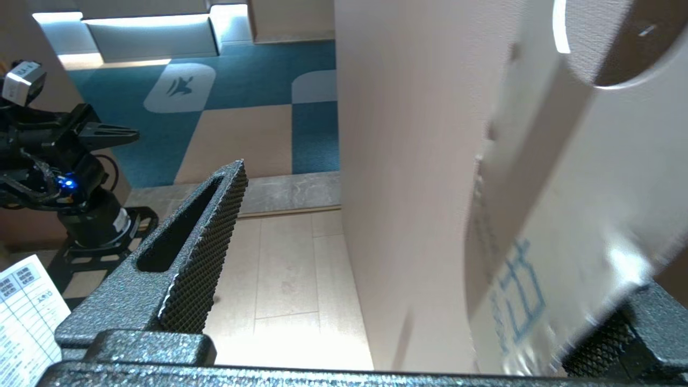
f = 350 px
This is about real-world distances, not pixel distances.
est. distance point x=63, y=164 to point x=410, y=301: 51 centimeters
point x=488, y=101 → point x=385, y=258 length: 41 centimeters
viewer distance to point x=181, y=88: 239 centimeters
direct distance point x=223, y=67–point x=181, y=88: 37 centimeters
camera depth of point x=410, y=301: 47 centimeters
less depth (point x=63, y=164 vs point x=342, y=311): Point x=63, y=164
